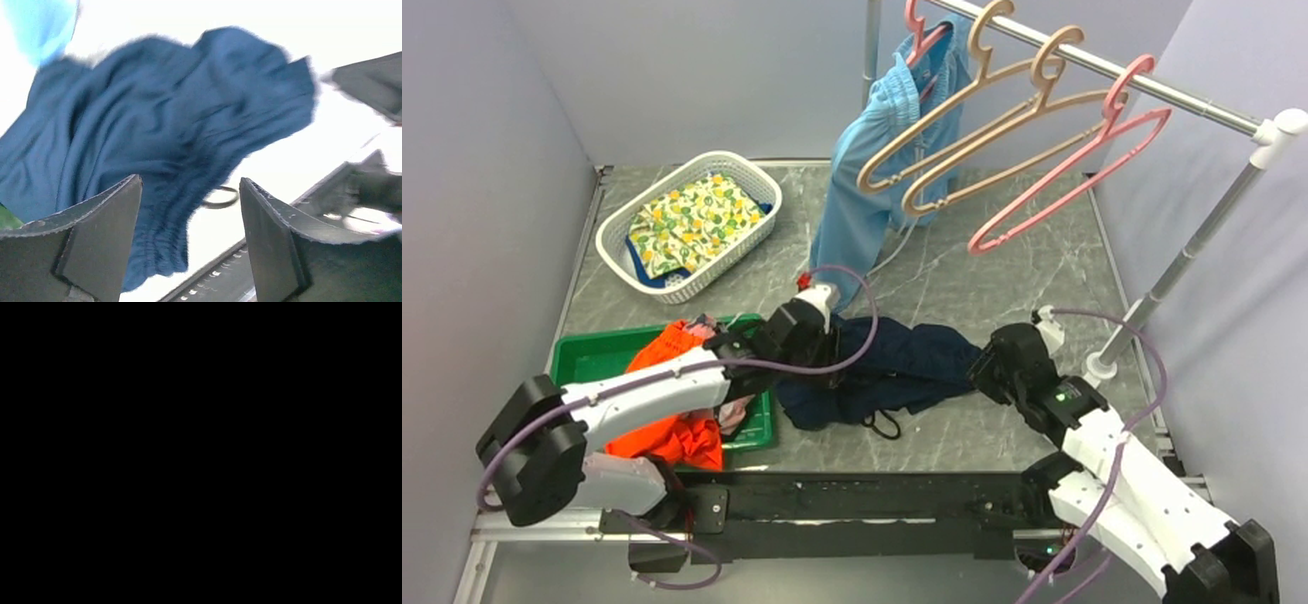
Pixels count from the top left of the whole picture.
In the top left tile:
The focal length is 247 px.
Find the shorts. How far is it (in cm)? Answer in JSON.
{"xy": [164, 126], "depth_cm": 24.8}
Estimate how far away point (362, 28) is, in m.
0.467
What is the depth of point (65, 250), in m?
0.068
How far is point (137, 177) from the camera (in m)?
0.143
